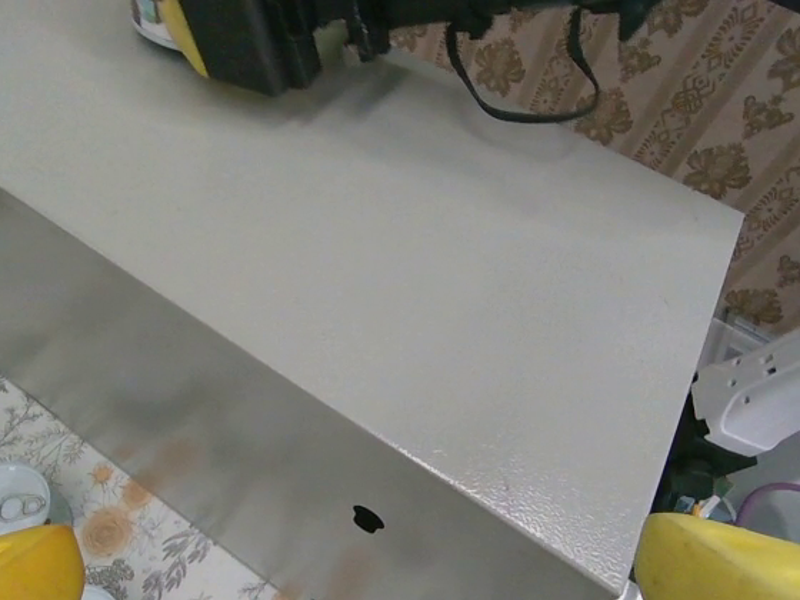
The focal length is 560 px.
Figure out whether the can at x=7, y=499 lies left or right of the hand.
left
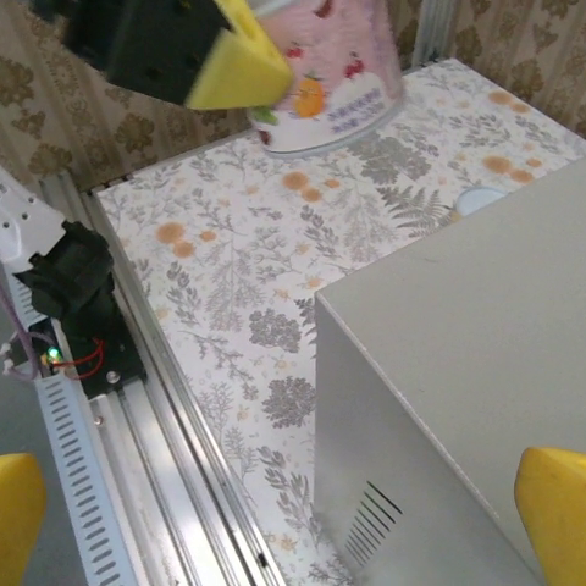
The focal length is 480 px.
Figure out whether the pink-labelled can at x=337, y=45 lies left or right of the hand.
right
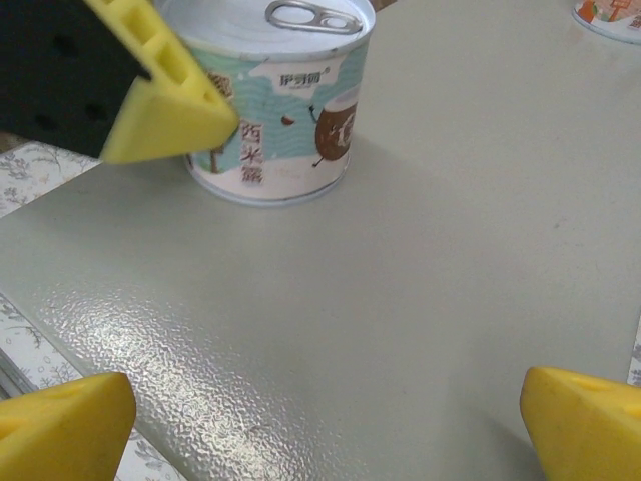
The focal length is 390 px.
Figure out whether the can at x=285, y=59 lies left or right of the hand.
left
